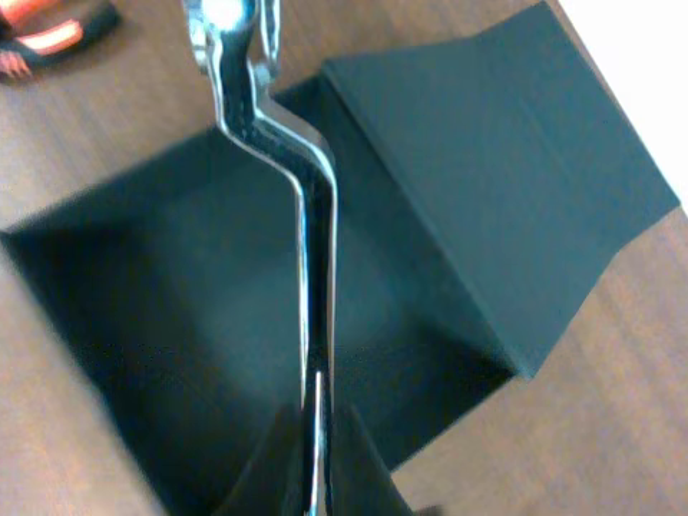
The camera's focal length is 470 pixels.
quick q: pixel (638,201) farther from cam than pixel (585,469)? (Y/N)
Y
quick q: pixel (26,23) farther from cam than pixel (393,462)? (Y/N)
Y
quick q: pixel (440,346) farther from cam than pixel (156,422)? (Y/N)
Y
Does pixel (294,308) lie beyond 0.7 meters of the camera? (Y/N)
N
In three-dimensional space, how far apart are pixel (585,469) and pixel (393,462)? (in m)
About 0.182 meters.
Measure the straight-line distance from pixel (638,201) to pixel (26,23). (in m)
Somewhere around 0.472 meters.
